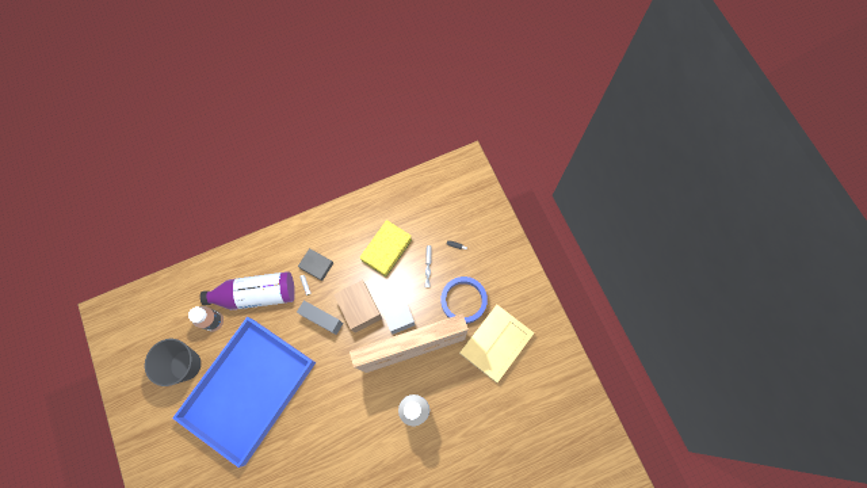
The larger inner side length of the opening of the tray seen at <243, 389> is 226 millimeters.
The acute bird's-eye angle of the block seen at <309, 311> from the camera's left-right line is 28 deg.
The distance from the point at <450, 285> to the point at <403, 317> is 123 millimeters.
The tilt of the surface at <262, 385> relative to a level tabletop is 0 deg.
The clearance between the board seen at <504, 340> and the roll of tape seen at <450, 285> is 11 millimeters.
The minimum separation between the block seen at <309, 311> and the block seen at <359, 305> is 12 millimeters.
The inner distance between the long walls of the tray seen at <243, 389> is 155 millimeters.
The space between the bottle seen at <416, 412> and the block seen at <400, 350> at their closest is 73 millimeters.
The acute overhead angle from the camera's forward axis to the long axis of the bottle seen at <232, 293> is 86 deg.
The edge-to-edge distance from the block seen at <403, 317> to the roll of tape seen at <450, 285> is 65 millimeters.
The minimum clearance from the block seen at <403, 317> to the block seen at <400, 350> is 28 millimeters.
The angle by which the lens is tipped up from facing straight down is 16 deg.
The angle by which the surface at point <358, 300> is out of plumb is 90 deg.
